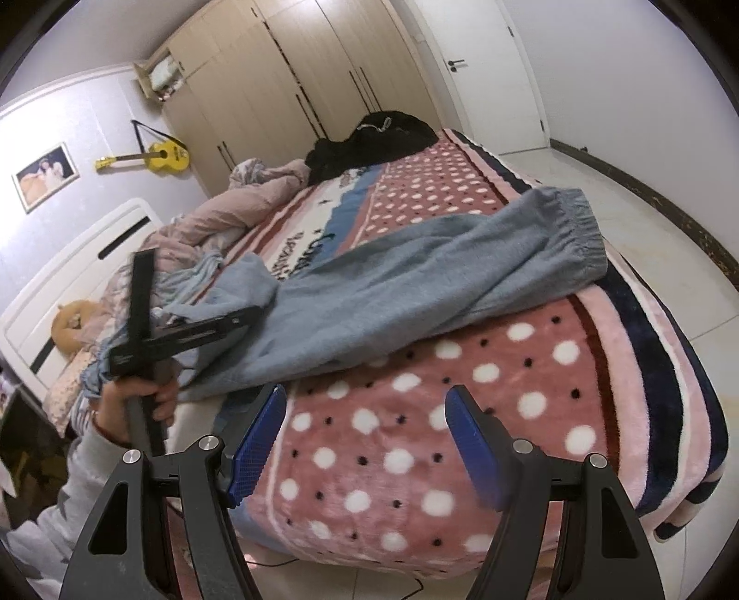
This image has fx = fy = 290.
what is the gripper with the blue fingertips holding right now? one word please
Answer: nothing
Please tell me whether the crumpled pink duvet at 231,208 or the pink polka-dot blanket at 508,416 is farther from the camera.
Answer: The crumpled pink duvet.
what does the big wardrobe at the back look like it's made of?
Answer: it looks like it's made of light-coloured wood or wood-effect board.
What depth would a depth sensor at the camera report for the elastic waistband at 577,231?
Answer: Around 182 mm.
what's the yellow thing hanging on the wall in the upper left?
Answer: it's a small yellow guitar or ukulele with a dark strap.
